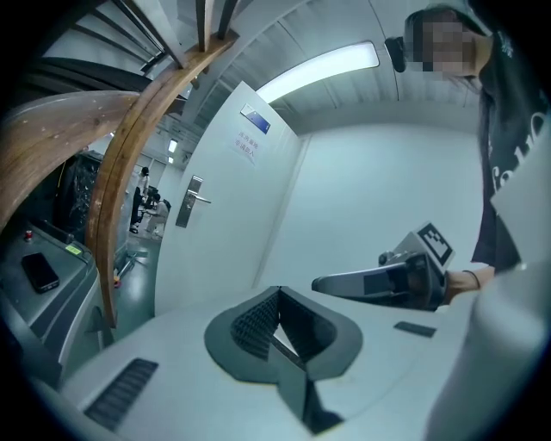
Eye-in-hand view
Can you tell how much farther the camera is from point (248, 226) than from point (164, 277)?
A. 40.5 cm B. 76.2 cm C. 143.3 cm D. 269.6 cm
A
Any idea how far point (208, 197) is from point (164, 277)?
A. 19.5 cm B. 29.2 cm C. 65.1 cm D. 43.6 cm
C
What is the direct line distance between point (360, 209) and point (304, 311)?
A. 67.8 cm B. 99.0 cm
B
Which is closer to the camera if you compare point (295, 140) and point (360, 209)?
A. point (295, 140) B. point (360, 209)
B
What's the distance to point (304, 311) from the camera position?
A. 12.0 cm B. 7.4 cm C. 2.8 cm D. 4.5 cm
B
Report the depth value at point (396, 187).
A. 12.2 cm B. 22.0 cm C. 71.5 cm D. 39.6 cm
C
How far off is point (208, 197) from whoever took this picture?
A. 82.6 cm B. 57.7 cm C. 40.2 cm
A
